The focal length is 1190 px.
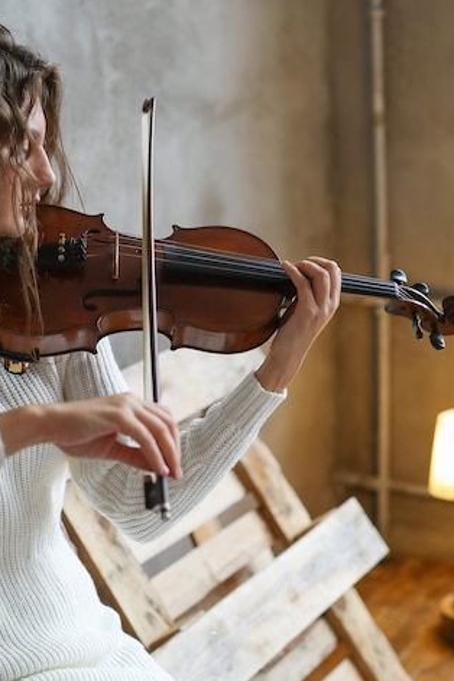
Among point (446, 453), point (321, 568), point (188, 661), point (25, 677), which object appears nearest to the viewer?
point (25, 677)

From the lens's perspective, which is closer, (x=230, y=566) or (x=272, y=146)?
(x=230, y=566)

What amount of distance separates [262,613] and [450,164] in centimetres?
155

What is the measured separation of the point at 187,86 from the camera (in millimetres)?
2934

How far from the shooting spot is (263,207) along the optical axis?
3293 millimetres

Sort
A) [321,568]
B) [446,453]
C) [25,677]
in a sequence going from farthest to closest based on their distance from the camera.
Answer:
1. [446,453]
2. [321,568]
3. [25,677]

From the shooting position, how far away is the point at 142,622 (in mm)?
2215

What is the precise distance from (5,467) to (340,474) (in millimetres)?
2276

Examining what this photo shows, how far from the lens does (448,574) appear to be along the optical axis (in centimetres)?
361

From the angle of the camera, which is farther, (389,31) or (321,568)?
(389,31)

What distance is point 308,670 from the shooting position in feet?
8.41

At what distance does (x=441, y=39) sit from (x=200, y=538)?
1604mm

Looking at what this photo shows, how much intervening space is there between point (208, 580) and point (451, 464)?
959 mm

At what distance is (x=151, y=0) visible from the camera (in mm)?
2790

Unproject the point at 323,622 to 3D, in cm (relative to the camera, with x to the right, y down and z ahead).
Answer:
(22, 63, 268)

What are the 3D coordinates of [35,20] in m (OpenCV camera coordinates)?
(-0.40, -0.66, 2.47)

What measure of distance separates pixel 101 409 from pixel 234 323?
15.9 inches

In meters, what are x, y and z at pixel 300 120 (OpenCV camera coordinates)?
(0.21, -0.63, 3.42)

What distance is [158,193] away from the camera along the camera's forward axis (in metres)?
2.88

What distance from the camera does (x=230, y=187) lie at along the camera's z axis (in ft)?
10.3

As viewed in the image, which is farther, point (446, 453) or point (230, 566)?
point (446, 453)

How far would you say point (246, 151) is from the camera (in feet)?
10.5

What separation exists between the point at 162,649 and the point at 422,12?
79.3 inches
